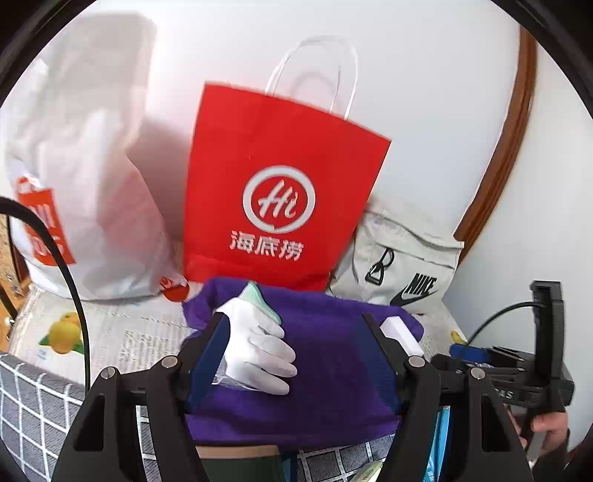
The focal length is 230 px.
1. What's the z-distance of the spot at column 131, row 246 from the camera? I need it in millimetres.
209 mm.
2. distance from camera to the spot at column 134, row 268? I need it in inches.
8.9 in.
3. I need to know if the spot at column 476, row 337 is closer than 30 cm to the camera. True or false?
False.
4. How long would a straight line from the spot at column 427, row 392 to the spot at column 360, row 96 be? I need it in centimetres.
43.0 cm.
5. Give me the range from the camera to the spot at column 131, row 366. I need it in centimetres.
18.8 cm.
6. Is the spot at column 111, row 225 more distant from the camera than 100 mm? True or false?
True.
